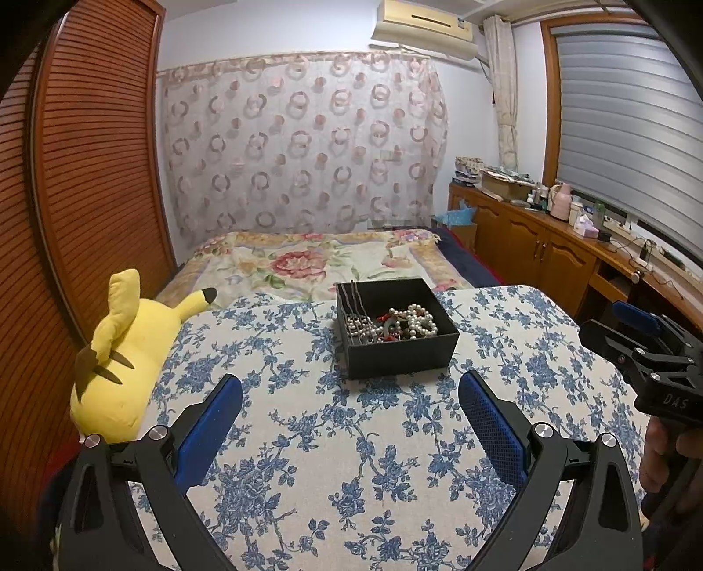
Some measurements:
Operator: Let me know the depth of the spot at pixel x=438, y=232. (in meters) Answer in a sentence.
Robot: Measured from the camera, the spot at pixel x=438, y=232 is 1.55 m away.
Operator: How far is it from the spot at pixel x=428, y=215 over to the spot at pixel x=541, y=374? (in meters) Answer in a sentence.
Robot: The distance from the spot at pixel x=428, y=215 to the spot at pixel x=541, y=374 is 2.17 m.
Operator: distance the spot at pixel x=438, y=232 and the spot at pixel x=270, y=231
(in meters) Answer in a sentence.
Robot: The vector from the spot at pixel x=438, y=232 to the spot at pixel x=270, y=231 has a length of 1.33 m.
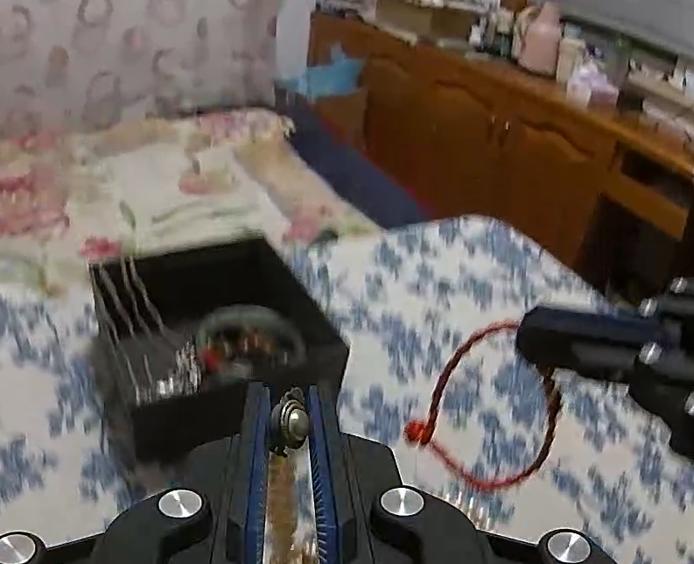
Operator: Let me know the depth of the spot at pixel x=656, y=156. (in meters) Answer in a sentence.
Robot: Measured from the camera, the spot at pixel x=656, y=156 is 1.18 m away.
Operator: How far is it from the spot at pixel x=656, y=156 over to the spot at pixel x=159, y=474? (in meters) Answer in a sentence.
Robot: The distance from the spot at pixel x=656, y=156 to the spot at pixel x=159, y=474 is 1.35 m.
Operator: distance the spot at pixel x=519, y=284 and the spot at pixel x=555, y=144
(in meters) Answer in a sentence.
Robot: The vector from the spot at pixel x=519, y=284 to the spot at pixel x=555, y=144 has a length of 1.11 m.
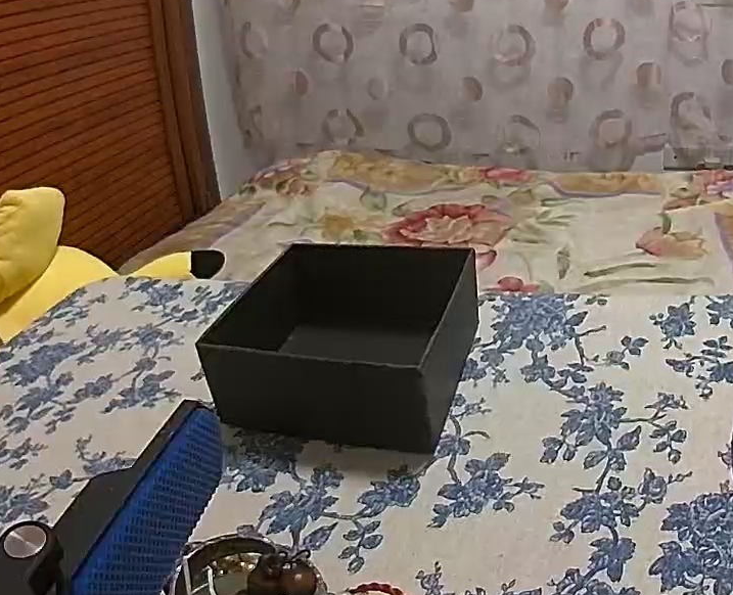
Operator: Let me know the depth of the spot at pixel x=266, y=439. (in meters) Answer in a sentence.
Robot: Measured from the camera, the spot at pixel x=266, y=439 is 0.35 m away.
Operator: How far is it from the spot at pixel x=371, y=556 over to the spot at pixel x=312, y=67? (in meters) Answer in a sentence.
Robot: The distance from the spot at pixel x=371, y=556 to the spot at pixel x=312, y=67 is 2.22 m.
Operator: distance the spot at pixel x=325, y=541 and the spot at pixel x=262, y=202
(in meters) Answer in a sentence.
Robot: The vector from the spot at pixel x=325, y=541 to the spot at pixel x=262, y=202 has a length of 1.23 m.
